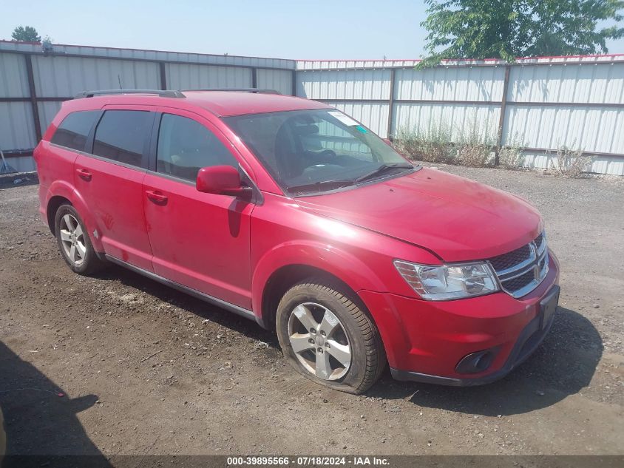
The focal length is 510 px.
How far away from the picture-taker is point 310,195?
3.40 metres

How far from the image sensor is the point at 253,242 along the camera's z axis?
346 centimetres

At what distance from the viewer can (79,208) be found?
4.88m

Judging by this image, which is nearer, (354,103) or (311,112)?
(311,112)

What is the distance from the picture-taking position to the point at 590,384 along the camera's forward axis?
337 centimetres

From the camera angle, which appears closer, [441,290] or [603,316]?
[441,290]

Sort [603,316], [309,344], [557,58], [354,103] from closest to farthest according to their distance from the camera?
[309,344], [603,316], [557,58], [354,103]

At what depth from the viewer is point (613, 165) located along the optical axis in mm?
11607

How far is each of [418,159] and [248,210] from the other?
36.9ft

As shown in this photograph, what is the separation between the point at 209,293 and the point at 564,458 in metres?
2.57

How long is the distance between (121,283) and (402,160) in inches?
122

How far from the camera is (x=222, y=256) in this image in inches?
146

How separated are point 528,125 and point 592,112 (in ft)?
4.70

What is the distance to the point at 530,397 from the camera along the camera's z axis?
324 cm

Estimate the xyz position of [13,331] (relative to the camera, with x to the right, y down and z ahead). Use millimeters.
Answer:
(-2483, 812, 4209)

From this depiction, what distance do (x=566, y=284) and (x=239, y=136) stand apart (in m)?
3.58

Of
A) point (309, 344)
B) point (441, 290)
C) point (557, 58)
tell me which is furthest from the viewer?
point (557, 58)

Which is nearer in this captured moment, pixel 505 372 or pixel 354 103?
pixel 505 372

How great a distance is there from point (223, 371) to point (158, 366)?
1.61ft

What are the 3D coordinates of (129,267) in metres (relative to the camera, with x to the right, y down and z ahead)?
(-1.65, 0.30, 4.59)

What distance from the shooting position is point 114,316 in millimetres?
4483

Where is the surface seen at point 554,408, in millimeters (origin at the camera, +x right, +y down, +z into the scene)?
(1489, 1073, 3112)

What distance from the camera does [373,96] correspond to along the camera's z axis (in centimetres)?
1524
